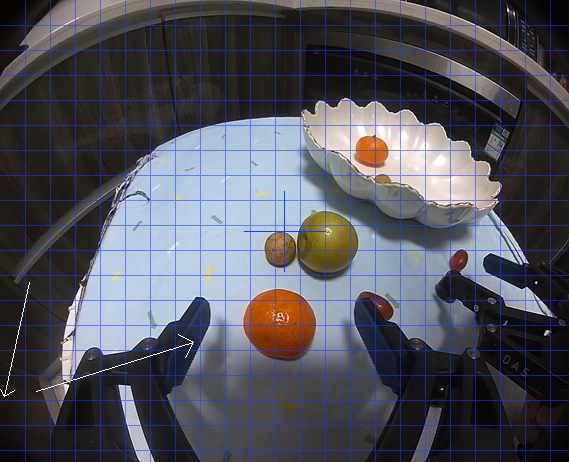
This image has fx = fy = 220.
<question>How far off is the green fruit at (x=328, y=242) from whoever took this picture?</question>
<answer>0.15 m</answer>
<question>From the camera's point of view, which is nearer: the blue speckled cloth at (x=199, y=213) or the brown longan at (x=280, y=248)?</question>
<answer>the brown longan</answer>
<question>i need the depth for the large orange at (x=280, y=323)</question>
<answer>0.11 m</answer>
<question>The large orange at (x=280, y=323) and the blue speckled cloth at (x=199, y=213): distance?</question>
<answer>0.15 m</answer>
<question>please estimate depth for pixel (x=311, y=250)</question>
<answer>0.15 m</answer>
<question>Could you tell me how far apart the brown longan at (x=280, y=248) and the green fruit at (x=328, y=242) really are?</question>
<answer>0.04 m</answer>
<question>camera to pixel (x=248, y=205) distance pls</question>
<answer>0.23 m</answer>
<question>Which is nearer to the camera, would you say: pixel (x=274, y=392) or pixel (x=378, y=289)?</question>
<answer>pixel (x=274, y=392)</answer>
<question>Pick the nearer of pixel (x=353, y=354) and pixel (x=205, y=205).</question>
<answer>pixel (x=353, y=354)</answer>
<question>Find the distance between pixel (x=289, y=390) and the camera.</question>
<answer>0.12 m</answer>
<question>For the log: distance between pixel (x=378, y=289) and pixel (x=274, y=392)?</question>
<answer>0.11 m</answer>
